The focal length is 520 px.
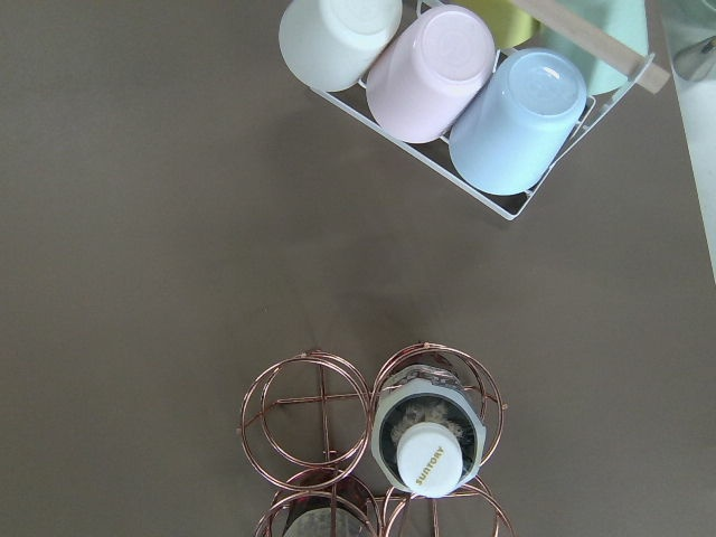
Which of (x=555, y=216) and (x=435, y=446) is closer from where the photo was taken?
(x=435, y=446)

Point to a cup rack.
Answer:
[415, 150]

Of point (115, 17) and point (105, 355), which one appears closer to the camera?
point (105, 355)

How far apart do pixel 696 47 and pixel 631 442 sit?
1.368 feet

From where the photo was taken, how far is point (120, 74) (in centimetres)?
49.6

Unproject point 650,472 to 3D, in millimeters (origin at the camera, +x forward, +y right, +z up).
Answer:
(441, 248, -171)

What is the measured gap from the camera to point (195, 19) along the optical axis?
49.9 centimetres

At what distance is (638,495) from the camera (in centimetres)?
43.9

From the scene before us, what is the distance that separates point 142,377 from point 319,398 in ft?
0.53

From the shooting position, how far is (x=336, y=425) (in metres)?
0.46

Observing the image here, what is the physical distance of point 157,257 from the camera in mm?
477

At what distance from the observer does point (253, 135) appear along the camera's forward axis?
19.12 inches

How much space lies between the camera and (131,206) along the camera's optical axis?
483mm

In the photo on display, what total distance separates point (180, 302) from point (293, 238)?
118 millimetres

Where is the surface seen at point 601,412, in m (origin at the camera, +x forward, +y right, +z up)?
(0.448, 0.209, -0.121)

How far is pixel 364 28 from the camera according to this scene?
1.079 ft

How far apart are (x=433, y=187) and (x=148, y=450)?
346mm

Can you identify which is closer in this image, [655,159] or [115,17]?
[655,159]
